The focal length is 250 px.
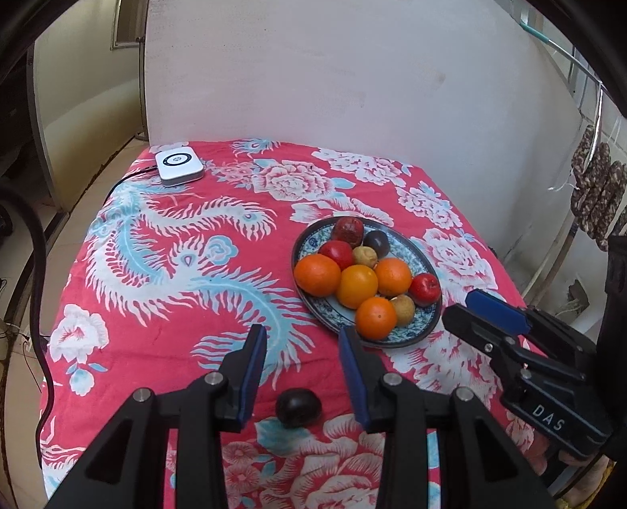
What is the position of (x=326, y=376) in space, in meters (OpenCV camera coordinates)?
(0.010, 0.084, 0.155)

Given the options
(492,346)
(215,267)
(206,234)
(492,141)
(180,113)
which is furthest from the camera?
(492,141)

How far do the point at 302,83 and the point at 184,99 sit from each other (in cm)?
19.3

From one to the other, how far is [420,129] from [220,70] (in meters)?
0.389

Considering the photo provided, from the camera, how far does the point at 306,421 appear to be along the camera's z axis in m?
0.120

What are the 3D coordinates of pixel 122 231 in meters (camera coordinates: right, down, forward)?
(-0.199, -0.028, 0.200)

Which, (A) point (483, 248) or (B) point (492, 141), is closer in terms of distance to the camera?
(A) point (483, 248)

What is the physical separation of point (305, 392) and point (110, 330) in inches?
6.01

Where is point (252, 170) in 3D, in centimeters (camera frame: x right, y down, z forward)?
(-8.4, -11.9, 32.3)

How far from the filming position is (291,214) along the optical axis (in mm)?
270

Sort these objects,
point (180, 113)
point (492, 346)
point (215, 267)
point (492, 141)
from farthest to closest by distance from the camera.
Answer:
1. point (492, 141)
2. point (180, 113)
3. point (215, 267)
4. point (492, 346)

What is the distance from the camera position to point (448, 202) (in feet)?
1.357

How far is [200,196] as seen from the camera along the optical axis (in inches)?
10.27

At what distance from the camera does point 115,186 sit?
0.247m

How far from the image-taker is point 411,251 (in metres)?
0.253

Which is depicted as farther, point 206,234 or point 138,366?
point 206,234

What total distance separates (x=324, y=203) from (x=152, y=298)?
8.61 inches

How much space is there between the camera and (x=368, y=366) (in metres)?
0.084

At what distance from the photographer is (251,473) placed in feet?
0.318

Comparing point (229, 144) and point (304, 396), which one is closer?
point (304, 396)

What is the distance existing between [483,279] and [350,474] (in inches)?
11.24

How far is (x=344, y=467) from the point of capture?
0.363 ft

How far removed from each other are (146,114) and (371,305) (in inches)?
17.14
